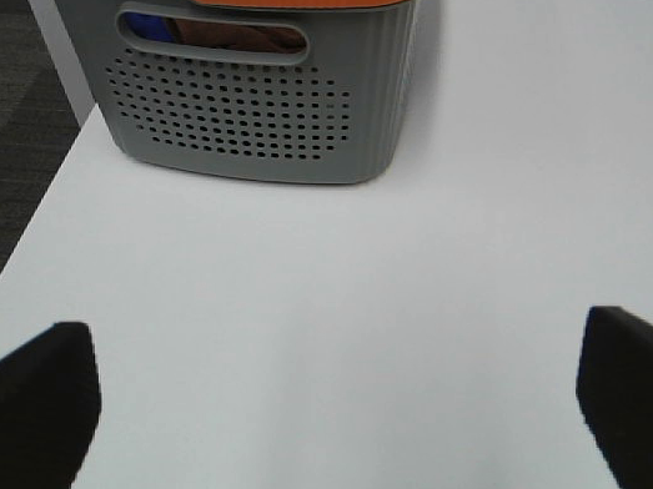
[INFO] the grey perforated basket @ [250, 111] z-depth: 41.9 centimeters
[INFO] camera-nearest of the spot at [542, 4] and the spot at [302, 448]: the spot at [302, 448]
